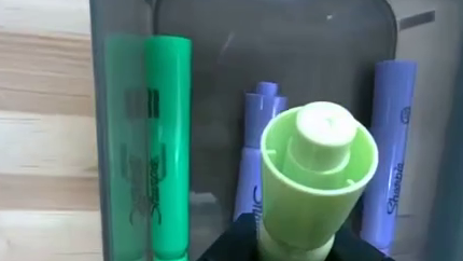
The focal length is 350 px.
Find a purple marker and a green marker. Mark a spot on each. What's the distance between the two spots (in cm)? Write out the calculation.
Purple marker: at (265, 105), depth ~ 15.9 cm
Green marker: at (167, 49), depth ~ 14.2 cm
Difference in the image plane ~ 4.5 cm
Depth difference = 15.9 - 14.2 = 1.7 cm
Distance = sqrt(difference in the image plane**2 + depth difference**2) = sqrt(4.5**2 + 1.7**2) = 4.8 cm
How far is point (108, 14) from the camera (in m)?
0.15
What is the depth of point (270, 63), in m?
0.17
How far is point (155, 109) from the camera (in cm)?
14.6
